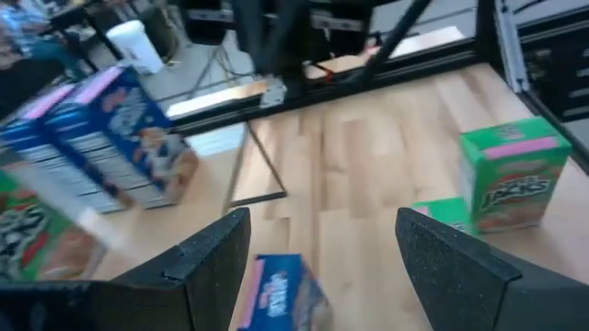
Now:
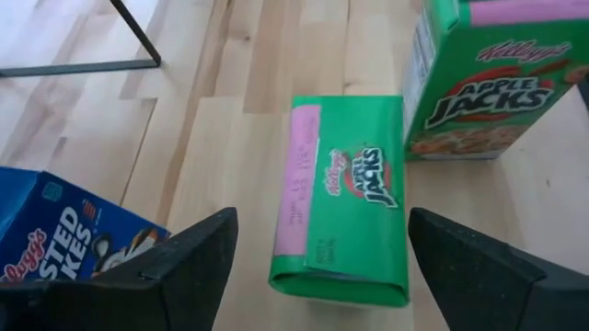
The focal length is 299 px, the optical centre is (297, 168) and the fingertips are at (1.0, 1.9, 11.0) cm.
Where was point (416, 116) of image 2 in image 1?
[473, 205]
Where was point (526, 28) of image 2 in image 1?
[517, 156]
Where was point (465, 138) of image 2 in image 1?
[508, 214]
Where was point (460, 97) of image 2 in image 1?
[496, 190]
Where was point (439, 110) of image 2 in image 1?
[486, 199]
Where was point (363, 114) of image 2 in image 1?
[441, 211]
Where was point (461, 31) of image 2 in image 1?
[484, 162]
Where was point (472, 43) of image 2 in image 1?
[492, 166]
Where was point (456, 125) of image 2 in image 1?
[500, 206]
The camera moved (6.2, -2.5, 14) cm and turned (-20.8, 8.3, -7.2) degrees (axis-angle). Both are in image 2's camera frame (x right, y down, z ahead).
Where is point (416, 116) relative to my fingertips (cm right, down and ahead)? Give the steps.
Match in image 1: (473, 205)
Lens distortion: small
With the camera's turn undone = (473, 205) rotated by (20.8, -8.3, 7.2) degrees = (421, 114)
Parallax in x = 421 - 416 = 5 px, too small to triangulate
Depth by eye ≈ 17.5 cm
Right of the camera = (x - centre x) * depth / focal length = (416 - 297) * 17.5 / 299 = 7.0 cm
Down from the camera = (y - centre y) * depth / focal length = (116 - 168) * 17.5 / 299 = -3.0 cm
Offset = (right, down, depth) - fingertips = (7.0, -3.0, 17.5) - (1.0, 1.9, 11.0) = (6.0, -4.9, 6.5) cm
Would the fingertips close on that exact spot? no
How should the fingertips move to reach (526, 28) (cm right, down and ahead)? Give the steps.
Match in image 1: (517, 156)
Lens distortion: small
With the camera's turn undone = (517, 156) rotated by (20.8, -8.3, 7.2) degrees = (474, 73)
Parallax in x = 474 - 526 = -52 px
Pixels from centre = 474 - 297 = 177 px
Depth = (focal length * move right - pixels from centre * move ahead) / parallax = (299 * 6.2 - 177 * 14) / (-52) = (1853.8 - 2478) / (-52) = -624.2 / (-52) = 12.0 cm
Right of the camera = (x - centre x) * depth / focal length = (526 - 297) * 12.0 / 299 = 9.2 cm
Down from the camera = (y - centre y) * depth / focal length = (28 - 168) * 12.0 / 299 = -5.6 cm
Offset = (right, down, depth) - fingertips = (9.2, -5.6, 12.0) - (1.0, 1.9, 11.0) = (8.2, -7.5, 1.0) cm
Would the fingertips close on that exact spot? no
